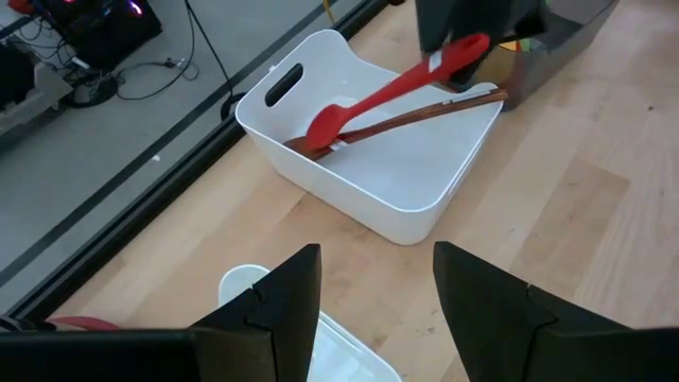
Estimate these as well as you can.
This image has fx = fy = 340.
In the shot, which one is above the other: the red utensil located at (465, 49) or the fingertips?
the red utensil located at (465, 49)
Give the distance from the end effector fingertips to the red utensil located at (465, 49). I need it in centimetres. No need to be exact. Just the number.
18
